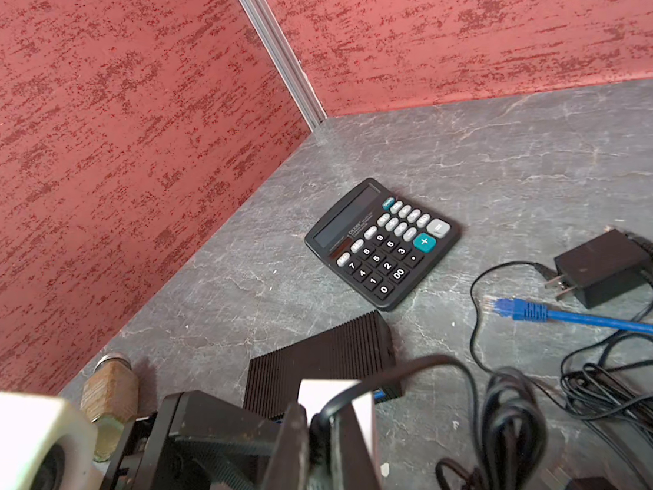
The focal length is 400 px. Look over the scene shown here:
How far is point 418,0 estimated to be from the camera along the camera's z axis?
0.565 metres

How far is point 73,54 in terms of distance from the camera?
1.959ft

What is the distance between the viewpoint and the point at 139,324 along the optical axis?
2.087ft

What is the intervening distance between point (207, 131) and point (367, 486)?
774 mm

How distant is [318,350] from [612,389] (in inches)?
8.50

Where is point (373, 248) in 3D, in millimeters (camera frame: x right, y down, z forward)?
(50, 1, 442)

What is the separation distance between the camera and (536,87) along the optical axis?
55.7cm

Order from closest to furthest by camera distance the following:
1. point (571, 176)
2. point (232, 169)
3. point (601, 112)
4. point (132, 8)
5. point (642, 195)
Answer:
point (642, 195), point (571, 176), point (601, 112), point (132, 8), point (232, 169)

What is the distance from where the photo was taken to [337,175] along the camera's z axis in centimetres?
64.7

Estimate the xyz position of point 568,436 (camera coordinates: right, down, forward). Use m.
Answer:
(0.149, 0.109, 0.265)

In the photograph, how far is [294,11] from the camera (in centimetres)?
73.6

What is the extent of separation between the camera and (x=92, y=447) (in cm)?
12.3

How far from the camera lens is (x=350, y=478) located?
70mm

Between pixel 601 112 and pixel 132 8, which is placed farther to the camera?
pixel 132 8

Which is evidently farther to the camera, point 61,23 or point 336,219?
point 61,23

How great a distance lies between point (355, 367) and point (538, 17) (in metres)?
0.461

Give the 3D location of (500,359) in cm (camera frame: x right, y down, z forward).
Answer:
(13.1, 7.9, 31.7)

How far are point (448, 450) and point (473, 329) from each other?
0.091 metres

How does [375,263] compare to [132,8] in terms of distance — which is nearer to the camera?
[375,263]

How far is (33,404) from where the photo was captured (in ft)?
0.345

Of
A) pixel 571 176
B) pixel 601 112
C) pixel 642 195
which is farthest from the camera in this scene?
pixel 601 112

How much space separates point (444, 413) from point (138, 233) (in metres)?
0.600

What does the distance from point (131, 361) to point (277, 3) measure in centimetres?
65.7
